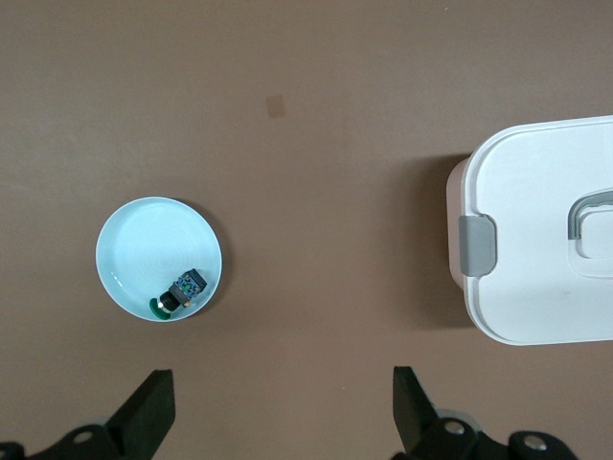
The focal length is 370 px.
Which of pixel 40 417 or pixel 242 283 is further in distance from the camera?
pixel 40 417

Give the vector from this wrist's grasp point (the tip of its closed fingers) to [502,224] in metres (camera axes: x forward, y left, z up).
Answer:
(0.219, -0.211, 0.072)

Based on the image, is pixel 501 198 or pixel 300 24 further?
pixel 300 24

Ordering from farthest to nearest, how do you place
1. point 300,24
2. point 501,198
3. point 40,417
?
1. point 40,417
2. point 300,24
3. point 501,198

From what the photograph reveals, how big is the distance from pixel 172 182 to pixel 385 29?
0.368 metres

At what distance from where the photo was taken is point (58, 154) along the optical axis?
21.23 inches

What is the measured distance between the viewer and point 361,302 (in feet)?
1.831

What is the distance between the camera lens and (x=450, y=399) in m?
0.576

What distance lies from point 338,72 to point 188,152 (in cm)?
24.1

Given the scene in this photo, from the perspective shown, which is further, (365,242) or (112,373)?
(112,373)

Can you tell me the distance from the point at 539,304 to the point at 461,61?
334 millimetres

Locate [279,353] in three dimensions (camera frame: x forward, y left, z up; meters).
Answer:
(0.572, 0.047, -0.184)

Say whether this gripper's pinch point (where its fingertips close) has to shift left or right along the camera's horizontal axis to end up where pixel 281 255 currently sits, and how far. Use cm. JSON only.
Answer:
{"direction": "left", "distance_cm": 3.2}

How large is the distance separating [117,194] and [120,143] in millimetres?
74

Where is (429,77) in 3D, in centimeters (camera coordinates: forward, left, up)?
(51.1, -16.6, 21.7)

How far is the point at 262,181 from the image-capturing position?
0.537 metres

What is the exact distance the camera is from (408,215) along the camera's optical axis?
53.8 centimetres

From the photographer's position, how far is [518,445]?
95mm

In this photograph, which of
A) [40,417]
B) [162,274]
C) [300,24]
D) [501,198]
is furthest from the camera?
[40,417]

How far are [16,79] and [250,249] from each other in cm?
41.1

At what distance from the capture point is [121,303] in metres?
0.552

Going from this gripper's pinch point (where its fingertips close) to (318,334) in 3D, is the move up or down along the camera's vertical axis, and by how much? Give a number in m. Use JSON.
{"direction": "down", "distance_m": 0.092}

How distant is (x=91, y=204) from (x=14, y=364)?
0.294 metres

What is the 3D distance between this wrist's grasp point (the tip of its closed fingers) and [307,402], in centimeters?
46.5

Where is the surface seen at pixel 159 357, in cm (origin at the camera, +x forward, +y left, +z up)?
(57.9, 23.5, -19.4)

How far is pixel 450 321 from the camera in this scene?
558 mm

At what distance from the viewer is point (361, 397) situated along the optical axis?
57.9cm
